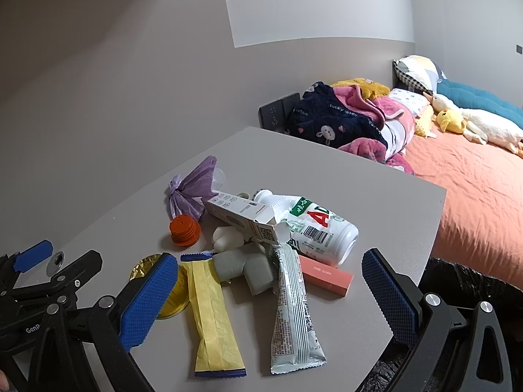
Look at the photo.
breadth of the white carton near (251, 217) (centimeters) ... 3.8
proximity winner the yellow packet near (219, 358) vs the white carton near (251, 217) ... yellow packet
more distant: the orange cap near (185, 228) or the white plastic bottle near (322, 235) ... orange cap
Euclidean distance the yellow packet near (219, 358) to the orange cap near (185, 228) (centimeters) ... 16.8
